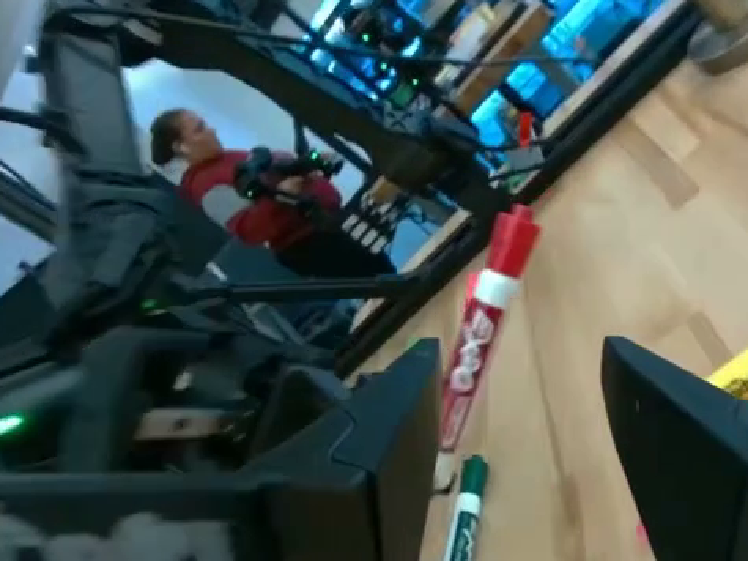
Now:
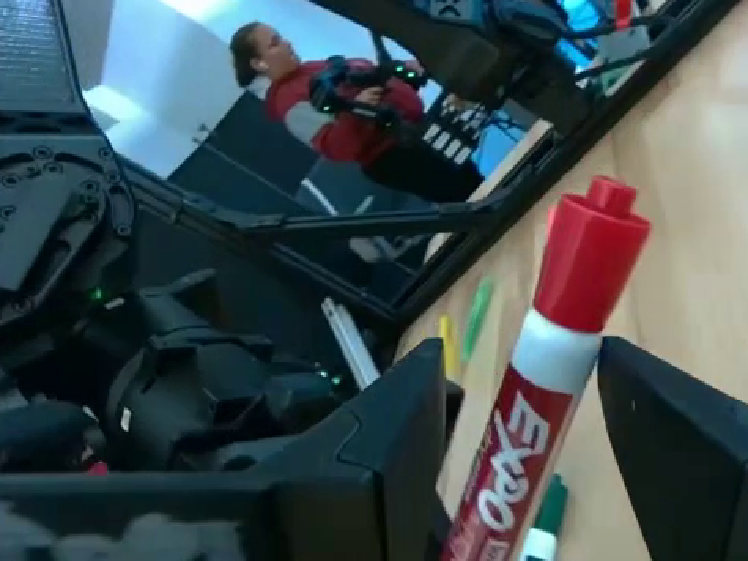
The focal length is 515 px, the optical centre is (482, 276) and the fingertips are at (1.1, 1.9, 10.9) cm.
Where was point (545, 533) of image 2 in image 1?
[473, 496]
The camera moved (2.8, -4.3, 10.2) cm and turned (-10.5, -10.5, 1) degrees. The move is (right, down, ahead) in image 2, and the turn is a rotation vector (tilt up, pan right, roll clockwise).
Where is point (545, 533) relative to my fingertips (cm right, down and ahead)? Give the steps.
Match in image 1: (473, 496)
Lens distortion: small
With the camera's turn undone = (473, 496) rotated by (10.5, 10.5, -1) degrees = (569, 393)
Shift in y = 393 - 533 = -140 px
Pixels from centre = 393 - 276 = 117 px
Depth = (focal length · move down - pixels from centre · move ahead) / shift = (515 · (-4.3) - 117 · 10.2) / (-140) = (-2214.5 - 1193.4) / (-140) = -3407.9 / (-140) = 24.3 cm
Right of the camera = (x - centre x) · depth / focal length = (545 - 482) · 24.3 / 515 = 3.0 cm
Down from the camera = (y - centre y) · depth / focal length = (533 - 276) · 24.3 / 515 = 12.1 cm
Offset = (right, down, depth) - fingertips = (3.0, 12.1, 24.3) - (1.1, 1.9, 10.9) = (1.9, 10.2, 13.4) cm
Would the fingertips close on that exact spot? no
